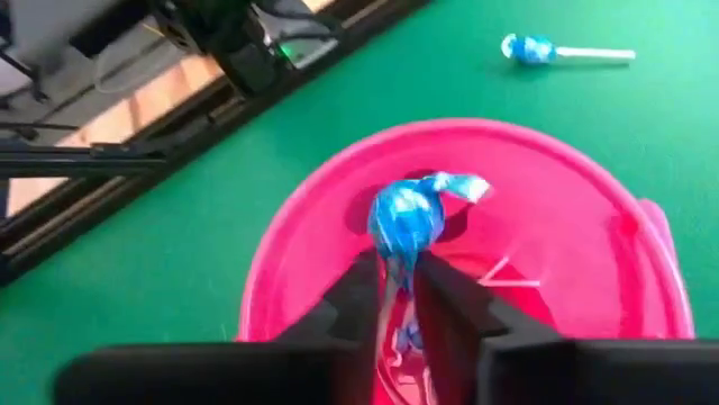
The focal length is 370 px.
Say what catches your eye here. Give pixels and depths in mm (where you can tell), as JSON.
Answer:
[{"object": "blue lollipop", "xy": [407, 217], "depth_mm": 121}, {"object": "pink bucket", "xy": [472, 243]}]

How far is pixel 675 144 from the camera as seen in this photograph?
23.4cm

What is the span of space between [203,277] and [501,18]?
0.353 metres

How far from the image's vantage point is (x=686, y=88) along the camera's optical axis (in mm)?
248

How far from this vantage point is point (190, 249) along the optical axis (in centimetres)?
32.9

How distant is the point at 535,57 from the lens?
29.0 centimetres

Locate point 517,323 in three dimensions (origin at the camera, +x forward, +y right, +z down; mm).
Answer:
(64, 27, 21)

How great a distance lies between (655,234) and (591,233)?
0.79 inches

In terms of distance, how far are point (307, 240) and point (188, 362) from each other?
142 millimetres

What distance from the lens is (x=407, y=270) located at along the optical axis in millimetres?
119

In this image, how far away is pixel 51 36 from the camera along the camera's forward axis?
0.553 m

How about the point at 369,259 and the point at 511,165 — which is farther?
the point at 511,165

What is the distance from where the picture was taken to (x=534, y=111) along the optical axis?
27.8 cm

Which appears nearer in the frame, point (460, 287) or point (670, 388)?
point (670, 388)

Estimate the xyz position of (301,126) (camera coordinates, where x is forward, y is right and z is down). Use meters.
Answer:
(0.355, -0.061, -0.075)

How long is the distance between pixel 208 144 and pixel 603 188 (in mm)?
365

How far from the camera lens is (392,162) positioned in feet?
0.561

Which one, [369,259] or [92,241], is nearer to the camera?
[369,259]
